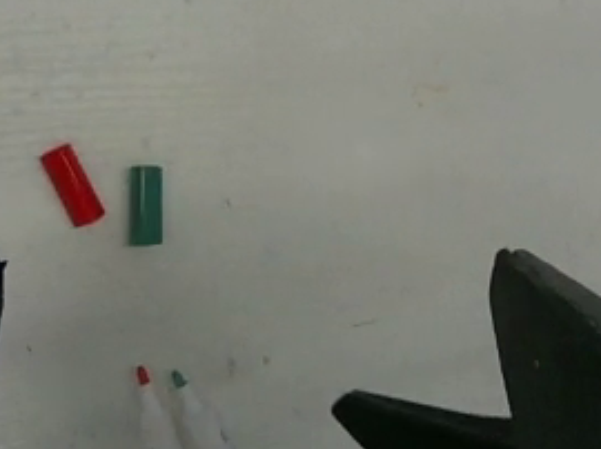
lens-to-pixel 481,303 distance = 41.5 cm
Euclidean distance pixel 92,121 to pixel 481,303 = 20.0 cm
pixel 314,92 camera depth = 37.2 cm
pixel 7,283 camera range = 31.8 cm
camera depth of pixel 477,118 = 41.2 cm
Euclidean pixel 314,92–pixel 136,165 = 8.5 cm
